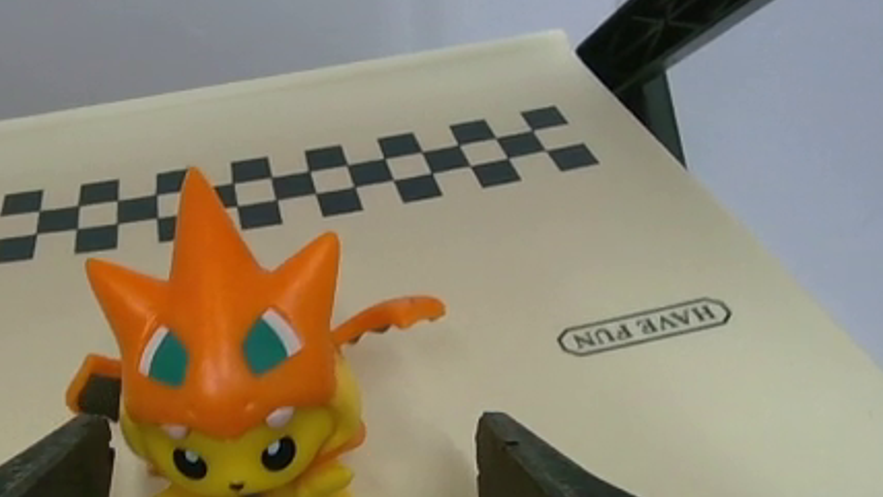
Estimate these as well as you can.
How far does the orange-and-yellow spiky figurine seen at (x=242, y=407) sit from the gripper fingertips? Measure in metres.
0.031 metres.
